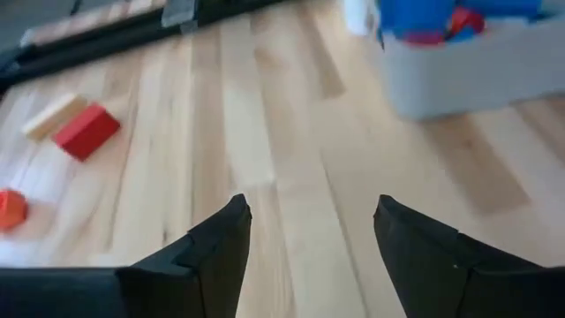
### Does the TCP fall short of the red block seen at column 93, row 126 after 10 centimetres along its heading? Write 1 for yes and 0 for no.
1

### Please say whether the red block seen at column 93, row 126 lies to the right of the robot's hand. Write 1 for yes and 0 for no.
0

